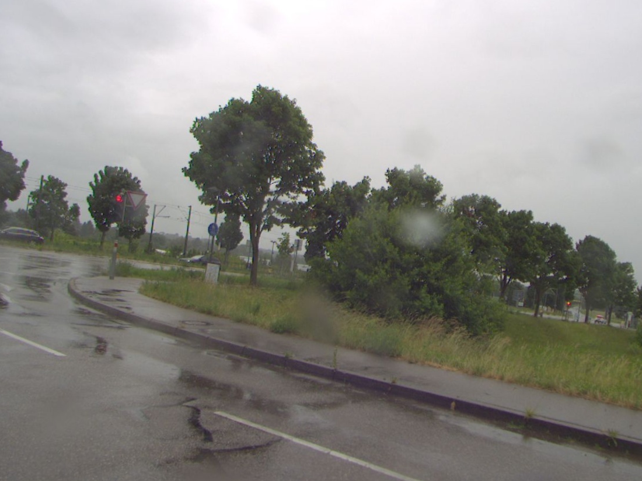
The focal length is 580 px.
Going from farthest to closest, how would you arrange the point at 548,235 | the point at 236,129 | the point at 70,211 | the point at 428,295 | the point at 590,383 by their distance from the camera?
the point at 70,211 → the point at 548,235 → the point at 236,129 → the point at 428,295 → the point at 590,383

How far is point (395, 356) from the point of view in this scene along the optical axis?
1055 cm

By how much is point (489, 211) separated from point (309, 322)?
1482 inches

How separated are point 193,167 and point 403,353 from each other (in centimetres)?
1958

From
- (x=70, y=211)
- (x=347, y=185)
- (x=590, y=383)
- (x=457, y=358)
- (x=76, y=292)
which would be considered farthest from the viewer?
(x=70, y=211)

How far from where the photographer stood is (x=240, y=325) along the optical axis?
42.6ft

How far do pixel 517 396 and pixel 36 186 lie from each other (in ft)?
215

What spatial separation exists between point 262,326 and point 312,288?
1268cm

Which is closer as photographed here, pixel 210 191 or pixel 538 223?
pixel 210 191

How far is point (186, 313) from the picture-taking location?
46.6 ft

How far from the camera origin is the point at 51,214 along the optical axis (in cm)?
7284

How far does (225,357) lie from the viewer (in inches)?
381

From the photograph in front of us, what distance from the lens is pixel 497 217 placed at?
182ft

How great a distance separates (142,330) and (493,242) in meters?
39.0

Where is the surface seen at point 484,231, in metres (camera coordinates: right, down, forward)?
(13.54, -0.70, 46.95)

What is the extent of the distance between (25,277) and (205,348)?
13.3 meters

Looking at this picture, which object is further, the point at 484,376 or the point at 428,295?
the point at 428,295

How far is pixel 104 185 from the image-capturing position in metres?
62.5

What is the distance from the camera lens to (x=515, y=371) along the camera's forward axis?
9.87 m

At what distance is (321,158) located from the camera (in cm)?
2900

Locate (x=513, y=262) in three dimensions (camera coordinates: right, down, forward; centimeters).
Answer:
(1823, 195, 5305)

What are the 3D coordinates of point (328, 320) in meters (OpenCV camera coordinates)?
(0.22, 1.94, 14.38)

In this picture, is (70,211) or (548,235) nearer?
(548,235)
